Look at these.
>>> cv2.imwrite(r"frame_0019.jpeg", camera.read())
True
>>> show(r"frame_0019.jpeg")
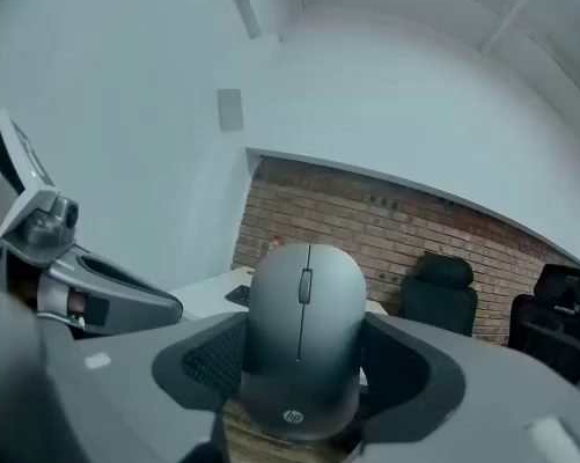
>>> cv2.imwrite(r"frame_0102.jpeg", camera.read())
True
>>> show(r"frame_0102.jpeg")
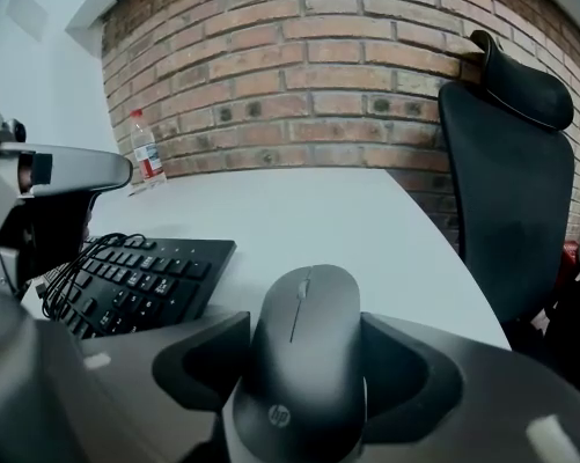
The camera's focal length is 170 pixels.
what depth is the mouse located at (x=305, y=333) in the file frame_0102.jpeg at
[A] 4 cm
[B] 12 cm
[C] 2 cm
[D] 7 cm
[D] 7 cm
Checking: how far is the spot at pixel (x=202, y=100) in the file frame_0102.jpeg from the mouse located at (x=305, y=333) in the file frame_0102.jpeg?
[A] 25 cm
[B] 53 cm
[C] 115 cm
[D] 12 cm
[B] 53 cm
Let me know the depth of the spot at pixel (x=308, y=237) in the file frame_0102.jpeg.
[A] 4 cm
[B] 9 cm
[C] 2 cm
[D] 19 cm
[D] 19 cm
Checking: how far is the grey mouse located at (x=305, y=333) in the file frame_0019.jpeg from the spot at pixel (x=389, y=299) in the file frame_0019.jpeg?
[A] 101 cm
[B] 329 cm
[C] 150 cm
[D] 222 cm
[A] 101 cm
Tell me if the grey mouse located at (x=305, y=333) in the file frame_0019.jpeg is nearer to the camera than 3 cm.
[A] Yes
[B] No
[B] No
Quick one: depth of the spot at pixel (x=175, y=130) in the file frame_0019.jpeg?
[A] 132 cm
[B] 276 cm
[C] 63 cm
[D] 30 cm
[C] 63 cm
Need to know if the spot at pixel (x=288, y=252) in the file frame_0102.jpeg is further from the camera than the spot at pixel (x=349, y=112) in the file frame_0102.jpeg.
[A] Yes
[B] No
[B] No
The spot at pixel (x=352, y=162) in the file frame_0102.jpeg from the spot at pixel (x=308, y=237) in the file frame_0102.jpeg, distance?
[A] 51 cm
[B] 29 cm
[B] 29 cm
